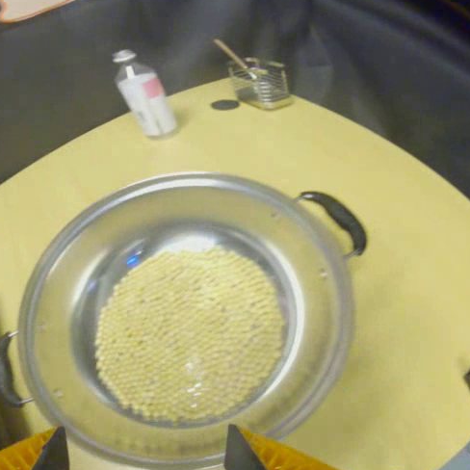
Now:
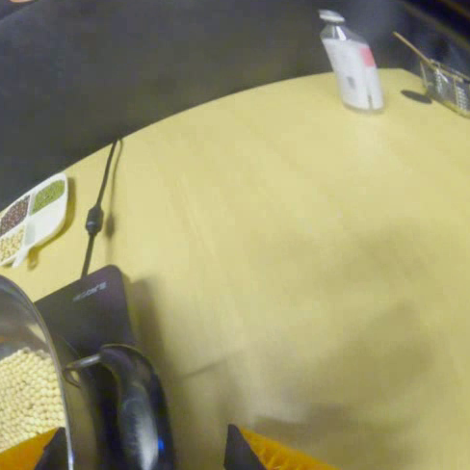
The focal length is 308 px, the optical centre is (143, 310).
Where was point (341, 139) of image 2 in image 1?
[132, 168]
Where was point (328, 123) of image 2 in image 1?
[128, 157]
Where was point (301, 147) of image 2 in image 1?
[100, 183]
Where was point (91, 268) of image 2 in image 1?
out of view
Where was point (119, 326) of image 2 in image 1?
out of view
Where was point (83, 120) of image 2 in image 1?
out of view
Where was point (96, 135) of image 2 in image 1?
out of view
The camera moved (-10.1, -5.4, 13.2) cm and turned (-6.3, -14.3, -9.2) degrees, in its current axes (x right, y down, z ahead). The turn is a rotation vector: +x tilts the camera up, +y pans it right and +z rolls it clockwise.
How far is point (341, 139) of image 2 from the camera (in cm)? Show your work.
In image 1: (132, 168)
Lens distortion: too large to triangulate
Depth ≈ 24.7 cm
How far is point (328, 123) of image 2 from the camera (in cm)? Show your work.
In image 1: (128, 157)
Lens distortion: too large to triangulate
Depth ≈ 26.2 cm
